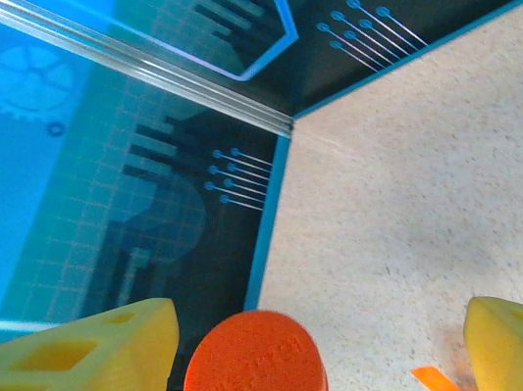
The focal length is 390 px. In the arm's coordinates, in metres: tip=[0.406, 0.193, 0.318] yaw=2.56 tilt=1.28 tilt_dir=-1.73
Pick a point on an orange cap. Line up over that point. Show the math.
Orange cap: at (259, 358)
Spot straight below the gripper: right of the picture
Error right in the picture ≈ -0.060 m
Error up in the picture ≈ 0.000 m
Picture right, in the arm's axes = (cos(yaw), sin(yaw)) = (cos(2.56), sin(2.56)) = (-0.836, 0.549)
Picture up, in the arm's axes = (-sin(yaw), cos(yaw)) = (-0.549, -0.836)
Move = error right × picture right + error up × picture up = -0.060 × (-0.836, 0.549) + 0.000 × (-0.549, -0.836) = (0.050, -0.033) m
New position = tip + move = (0.406, 0.193) + (0.050, -0.033) = (0.456, 0.160) m
Distance to move = √(0.050² + (-0.033)²) = 0.060 m
Lined up before the move (within 0.02 m)? 0.060 ≥ 0.02, so no
